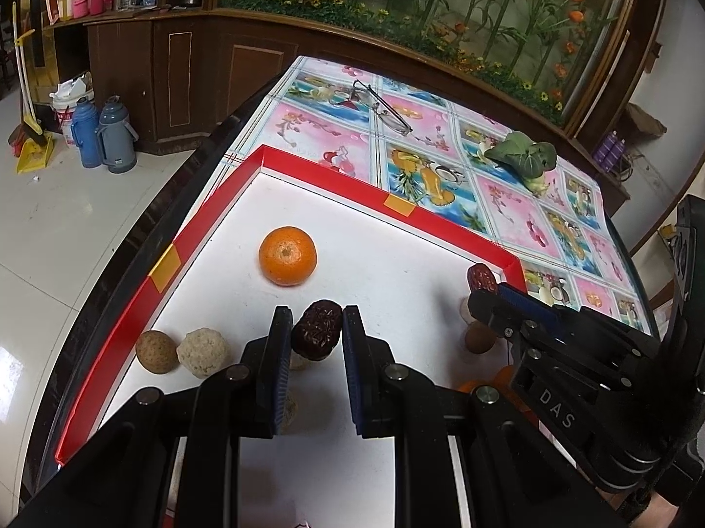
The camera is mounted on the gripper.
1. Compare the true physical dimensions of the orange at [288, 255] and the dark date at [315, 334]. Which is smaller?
the dark date
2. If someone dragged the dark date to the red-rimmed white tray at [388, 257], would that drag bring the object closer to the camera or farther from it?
farther
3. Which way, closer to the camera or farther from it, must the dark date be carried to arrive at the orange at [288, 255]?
farther
